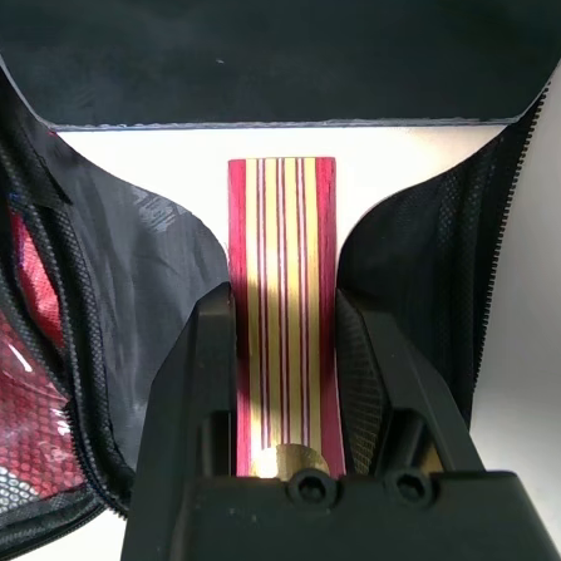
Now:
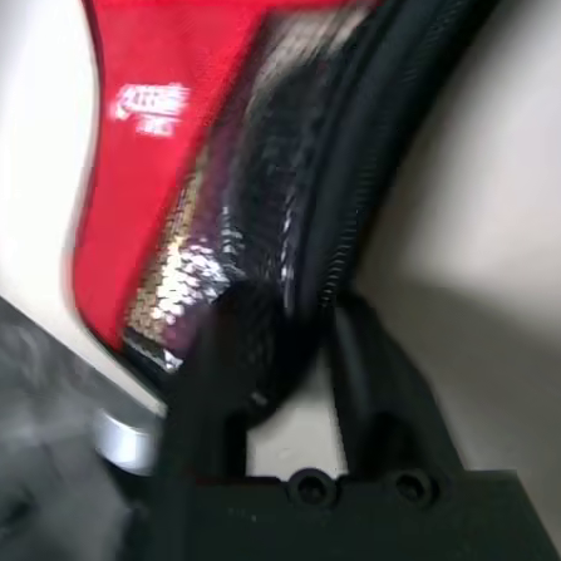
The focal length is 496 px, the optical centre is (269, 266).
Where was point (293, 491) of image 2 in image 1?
on the gripper
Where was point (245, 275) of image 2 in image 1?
out of view
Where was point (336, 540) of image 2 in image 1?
on the gripper
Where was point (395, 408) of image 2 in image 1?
on the gripper
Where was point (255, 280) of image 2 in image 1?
out of view
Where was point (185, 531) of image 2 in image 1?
on the gripper
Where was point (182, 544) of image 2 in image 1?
on the gripper
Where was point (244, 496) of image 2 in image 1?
on the gripper
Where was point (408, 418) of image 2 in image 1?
on the gripper
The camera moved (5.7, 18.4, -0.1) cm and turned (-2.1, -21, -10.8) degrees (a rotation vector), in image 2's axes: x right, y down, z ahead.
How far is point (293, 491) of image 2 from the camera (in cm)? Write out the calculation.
In image 1: it moves with the camera, so can't triangulate
Estimated depth ≈ 6.1 cm
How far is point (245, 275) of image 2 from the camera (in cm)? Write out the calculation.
In image 1: out of view, so can't triangulate
Estimated depth ≈ 12.5 cm
